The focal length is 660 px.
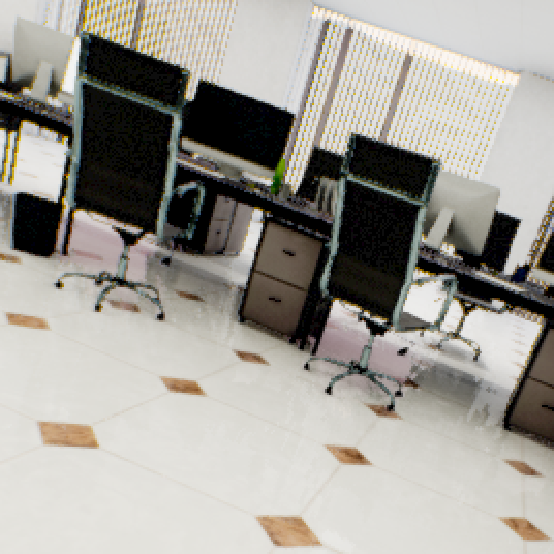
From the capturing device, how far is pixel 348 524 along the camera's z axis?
199 centimetres

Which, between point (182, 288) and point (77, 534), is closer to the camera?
point (77, 534)

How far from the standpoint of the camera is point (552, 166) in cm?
895

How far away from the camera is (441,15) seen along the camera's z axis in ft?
26.8

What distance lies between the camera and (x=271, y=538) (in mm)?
1787

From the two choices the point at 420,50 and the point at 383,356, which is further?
the point at 420,50

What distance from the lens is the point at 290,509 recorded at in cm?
198

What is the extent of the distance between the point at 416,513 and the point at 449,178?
2.88 metres

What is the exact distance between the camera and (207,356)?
329 centimetres

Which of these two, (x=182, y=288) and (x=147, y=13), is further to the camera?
(x=147, y=13)

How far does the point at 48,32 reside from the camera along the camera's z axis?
5433 millimetres

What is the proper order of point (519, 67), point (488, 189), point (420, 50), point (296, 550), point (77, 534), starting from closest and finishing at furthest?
1. point (77, 534)
2. point (296, 550)
3. point (488, 189)
4. point (519, 67)
5. point (420, 50)

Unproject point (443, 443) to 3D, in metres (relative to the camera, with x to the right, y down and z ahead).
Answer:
(0.81, 0.80, 3.05)

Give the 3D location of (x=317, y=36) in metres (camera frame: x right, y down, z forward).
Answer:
(0.67, -3.34, 10.65)

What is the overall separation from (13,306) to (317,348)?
5.27 feet

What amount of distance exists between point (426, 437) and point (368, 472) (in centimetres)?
72

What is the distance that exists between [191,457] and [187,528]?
434mm

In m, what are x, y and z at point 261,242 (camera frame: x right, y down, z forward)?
(-0.07, -0.16, 4.03)

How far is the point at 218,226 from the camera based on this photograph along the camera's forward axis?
6.07 metres

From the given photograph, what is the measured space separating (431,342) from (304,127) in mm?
6219

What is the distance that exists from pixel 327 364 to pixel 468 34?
6.01m

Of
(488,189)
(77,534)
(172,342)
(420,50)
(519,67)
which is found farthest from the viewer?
(420,50)

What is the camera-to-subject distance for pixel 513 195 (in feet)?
29.9
